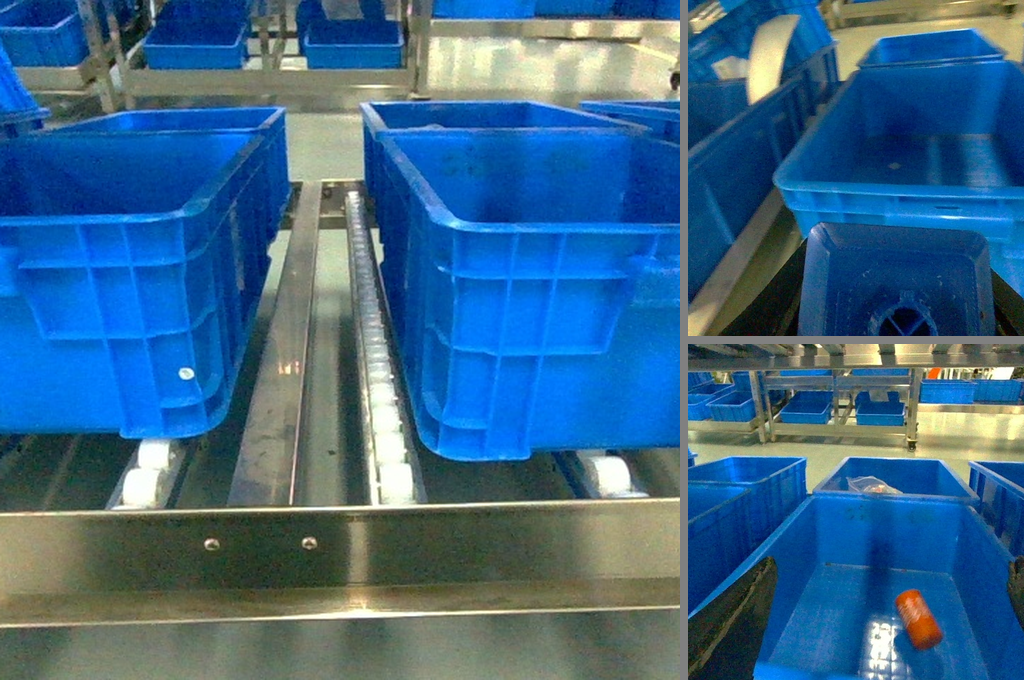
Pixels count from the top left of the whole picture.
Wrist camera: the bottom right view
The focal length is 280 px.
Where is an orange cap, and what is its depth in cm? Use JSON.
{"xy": [918, 618], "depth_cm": 42.4}
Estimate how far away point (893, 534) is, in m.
0.595
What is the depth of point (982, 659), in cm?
40.1
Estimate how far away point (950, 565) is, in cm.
59.4
